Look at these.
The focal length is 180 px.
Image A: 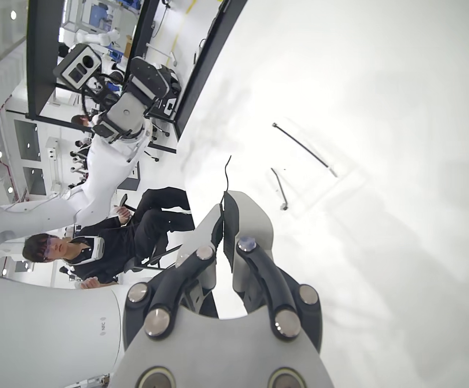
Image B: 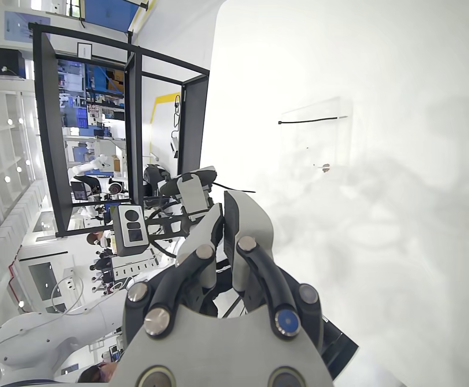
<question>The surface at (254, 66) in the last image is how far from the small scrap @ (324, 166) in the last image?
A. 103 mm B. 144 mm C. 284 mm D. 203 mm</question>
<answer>C</answer>
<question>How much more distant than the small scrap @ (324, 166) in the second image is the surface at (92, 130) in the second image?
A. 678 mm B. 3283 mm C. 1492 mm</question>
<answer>B</answer>
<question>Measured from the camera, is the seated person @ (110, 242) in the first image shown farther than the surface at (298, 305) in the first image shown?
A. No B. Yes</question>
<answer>B</answer>
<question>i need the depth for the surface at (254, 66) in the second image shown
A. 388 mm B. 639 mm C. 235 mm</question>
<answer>A</answer>
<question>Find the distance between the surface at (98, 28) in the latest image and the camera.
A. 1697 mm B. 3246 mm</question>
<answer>B</answer>
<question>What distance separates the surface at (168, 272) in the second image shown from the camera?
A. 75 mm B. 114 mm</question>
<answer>A</answer>
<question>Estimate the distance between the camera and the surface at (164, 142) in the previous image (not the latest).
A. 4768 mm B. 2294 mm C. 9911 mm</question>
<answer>B</answer>
